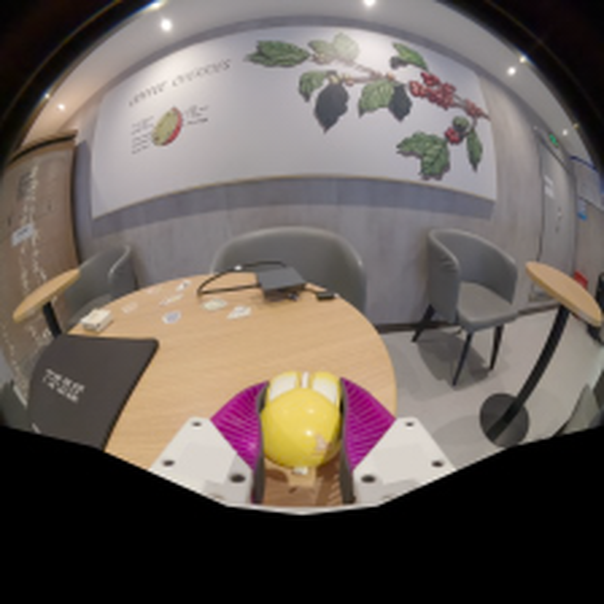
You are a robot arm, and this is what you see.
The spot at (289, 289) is 20 mm above the table.
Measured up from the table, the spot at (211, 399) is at 0 mm.
